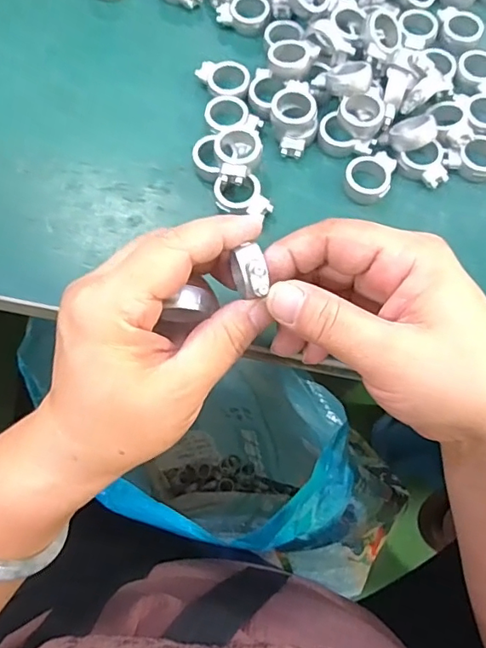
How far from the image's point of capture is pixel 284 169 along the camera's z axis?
11.99 inches

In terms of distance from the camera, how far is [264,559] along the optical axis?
803mm

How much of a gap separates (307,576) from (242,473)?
213mm

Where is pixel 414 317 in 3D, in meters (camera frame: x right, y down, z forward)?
(0.065, -0.002, 0.189)

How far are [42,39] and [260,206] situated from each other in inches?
7.60

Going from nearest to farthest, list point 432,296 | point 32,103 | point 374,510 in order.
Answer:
1. point 432,296
2. point 32,103
3. point 374,510

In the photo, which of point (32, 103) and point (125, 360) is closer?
point (125, 360)

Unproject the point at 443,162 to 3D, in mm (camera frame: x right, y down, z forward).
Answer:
(116, -92, 295)

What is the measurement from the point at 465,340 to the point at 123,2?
0.324m

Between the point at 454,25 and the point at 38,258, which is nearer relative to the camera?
the point at 38,258

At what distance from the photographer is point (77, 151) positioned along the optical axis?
1.035ft

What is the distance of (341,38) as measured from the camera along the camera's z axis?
314 millimetres

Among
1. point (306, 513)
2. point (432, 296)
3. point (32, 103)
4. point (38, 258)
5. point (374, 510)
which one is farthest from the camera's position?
point (374, 510)

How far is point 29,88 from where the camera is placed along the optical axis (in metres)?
0.332

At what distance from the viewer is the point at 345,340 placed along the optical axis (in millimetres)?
189

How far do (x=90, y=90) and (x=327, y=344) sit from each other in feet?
0.788

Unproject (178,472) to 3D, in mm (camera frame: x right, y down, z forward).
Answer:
(-101, 239, 813)

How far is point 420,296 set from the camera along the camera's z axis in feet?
0.616

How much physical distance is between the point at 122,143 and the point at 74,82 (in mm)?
56

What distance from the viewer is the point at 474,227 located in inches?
11.25

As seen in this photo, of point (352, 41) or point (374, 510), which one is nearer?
point (352, 41)

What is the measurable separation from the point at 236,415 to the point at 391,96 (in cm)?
46.4

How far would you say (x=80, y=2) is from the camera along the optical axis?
36.2 cm
